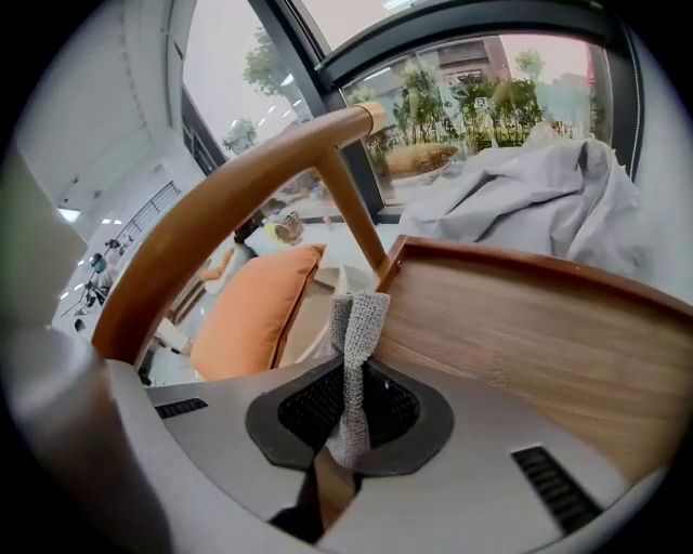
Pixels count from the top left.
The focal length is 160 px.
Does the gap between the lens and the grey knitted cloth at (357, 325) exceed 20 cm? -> No
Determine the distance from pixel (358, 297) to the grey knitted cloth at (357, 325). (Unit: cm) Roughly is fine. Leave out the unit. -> 2
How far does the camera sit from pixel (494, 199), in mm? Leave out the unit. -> 275
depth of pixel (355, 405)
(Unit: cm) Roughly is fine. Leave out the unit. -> 9
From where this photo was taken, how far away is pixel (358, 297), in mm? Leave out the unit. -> 103
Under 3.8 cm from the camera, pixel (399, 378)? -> No
